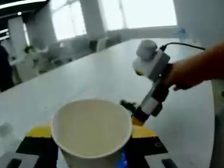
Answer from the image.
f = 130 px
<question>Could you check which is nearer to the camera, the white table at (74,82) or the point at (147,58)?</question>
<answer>the point at (147,58)</answer>
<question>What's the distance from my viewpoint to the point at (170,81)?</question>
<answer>23 centimeters</answer>
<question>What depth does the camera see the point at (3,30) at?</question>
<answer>374 centimeters</answer>
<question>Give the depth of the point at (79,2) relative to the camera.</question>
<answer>288 centimeters</answer>
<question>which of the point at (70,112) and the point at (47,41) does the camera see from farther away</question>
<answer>the point at (47,41)</answer>
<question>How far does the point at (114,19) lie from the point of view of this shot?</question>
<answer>267 centimeters</answer>
